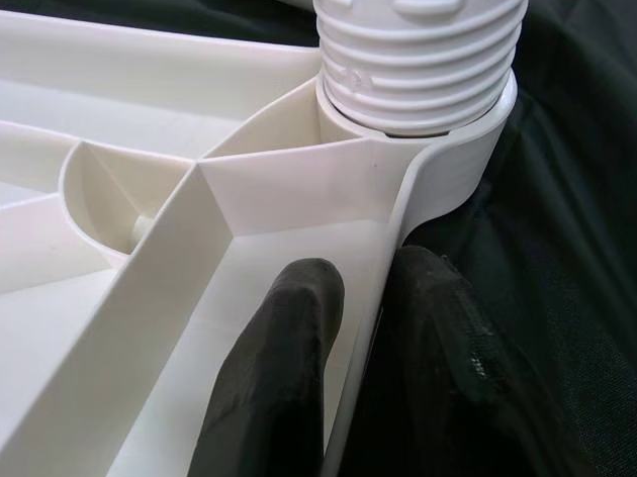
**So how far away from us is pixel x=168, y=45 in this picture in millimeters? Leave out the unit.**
155

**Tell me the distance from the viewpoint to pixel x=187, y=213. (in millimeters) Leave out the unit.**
124

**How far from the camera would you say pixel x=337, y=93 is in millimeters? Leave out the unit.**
107

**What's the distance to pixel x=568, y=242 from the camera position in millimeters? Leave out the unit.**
110

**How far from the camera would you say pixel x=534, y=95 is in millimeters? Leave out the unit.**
143

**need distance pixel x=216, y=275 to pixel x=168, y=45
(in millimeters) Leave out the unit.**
90

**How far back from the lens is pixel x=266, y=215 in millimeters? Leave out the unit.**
136

